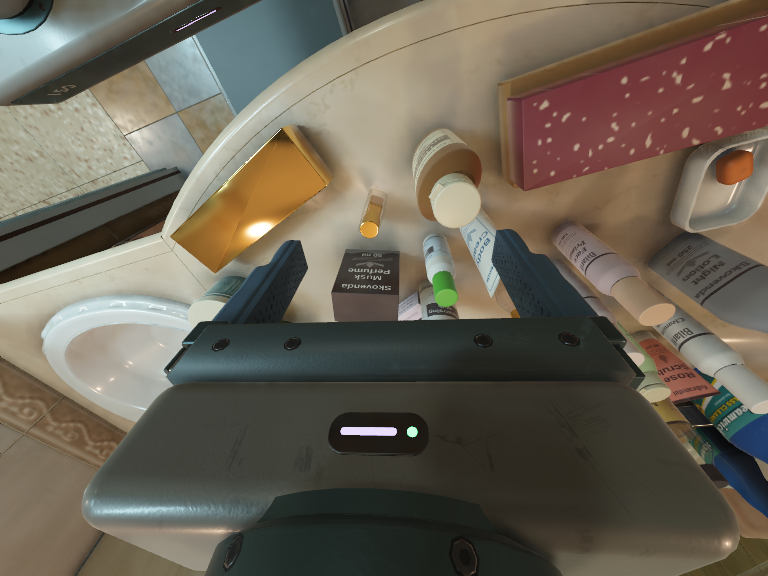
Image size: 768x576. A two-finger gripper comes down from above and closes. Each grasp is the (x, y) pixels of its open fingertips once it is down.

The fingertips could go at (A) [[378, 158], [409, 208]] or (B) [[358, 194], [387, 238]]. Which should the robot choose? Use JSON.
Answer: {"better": "B", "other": "misses"}

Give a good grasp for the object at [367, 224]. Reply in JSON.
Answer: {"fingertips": [[355, 216], [388, 220]]}

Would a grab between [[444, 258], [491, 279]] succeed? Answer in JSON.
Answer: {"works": false, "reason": "slips"}

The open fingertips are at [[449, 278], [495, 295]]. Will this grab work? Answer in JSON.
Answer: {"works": false, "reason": "finger_hits_object"}

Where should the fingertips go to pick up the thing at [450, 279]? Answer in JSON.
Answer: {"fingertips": [[423, 284], [462, 275]]}

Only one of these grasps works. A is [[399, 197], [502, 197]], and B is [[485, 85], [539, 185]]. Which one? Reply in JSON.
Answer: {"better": "A", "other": "misses"}

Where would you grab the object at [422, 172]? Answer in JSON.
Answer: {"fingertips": [[412, 214], [488, 159]]}

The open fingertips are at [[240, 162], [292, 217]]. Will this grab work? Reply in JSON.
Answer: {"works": true}

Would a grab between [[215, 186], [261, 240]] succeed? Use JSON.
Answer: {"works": true}

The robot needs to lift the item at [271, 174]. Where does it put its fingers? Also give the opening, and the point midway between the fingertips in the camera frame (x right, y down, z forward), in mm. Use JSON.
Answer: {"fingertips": [[225, 176], [277, 229]], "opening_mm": 90, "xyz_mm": [-182, -116, 382]}

